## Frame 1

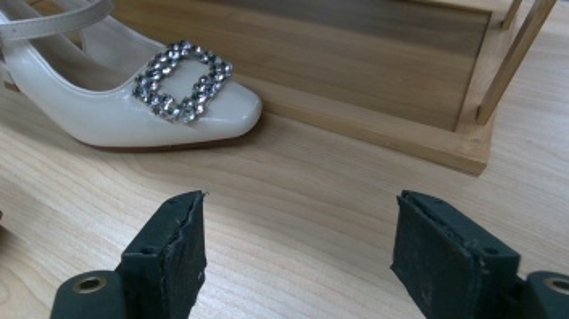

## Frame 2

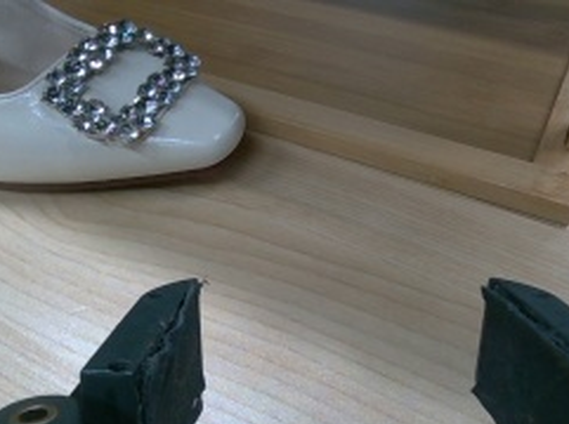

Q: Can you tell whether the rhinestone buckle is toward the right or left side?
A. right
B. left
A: B. left
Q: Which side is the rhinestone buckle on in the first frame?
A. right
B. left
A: B. left
